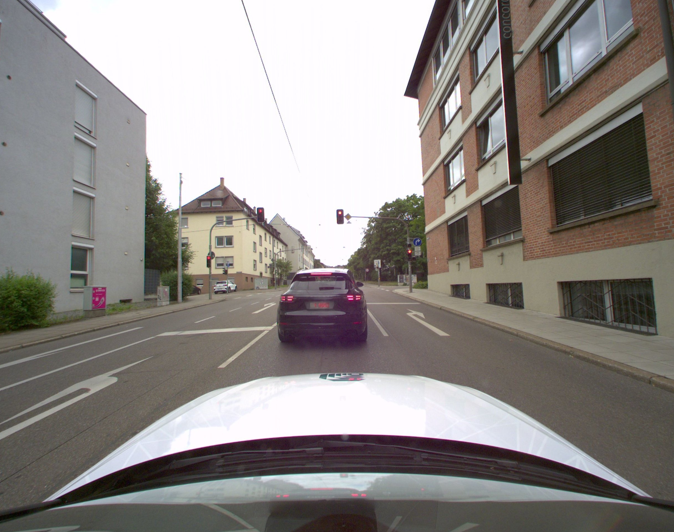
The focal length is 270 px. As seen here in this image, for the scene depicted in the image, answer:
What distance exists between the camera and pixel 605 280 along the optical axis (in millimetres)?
6734

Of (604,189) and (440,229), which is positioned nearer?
(604,189)

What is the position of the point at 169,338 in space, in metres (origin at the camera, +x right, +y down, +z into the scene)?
(-4.39, 1.88, 7.02)

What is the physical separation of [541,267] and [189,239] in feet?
132

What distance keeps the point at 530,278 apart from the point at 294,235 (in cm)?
6326

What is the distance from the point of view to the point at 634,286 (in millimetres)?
6047

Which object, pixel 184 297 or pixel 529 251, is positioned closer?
pixel 529 251

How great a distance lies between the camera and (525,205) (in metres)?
9.31

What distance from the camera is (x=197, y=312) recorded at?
12.9 metres

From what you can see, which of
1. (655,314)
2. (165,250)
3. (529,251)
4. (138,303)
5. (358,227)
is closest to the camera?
(655,314)

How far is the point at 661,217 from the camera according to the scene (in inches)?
213

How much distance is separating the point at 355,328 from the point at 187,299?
686 inches

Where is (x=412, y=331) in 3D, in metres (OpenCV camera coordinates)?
(1.96, 1.70, 7.01)

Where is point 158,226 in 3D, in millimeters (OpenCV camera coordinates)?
(-12839, -2754, 19414)

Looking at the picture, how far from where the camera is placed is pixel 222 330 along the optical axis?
25.2ft

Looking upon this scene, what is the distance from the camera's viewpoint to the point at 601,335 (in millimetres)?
5599

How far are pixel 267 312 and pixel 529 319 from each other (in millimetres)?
9049

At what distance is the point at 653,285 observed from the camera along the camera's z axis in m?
5.52

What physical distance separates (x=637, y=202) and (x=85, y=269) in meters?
21.5

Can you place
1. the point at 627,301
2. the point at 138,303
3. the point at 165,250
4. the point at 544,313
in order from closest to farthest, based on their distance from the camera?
the point at 627,301 < the point at 544,313 < the point at 138,303 < the point at 165,250

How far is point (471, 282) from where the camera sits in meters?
13.1

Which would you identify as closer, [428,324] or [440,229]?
[428,324]

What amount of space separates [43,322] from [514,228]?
1712cm
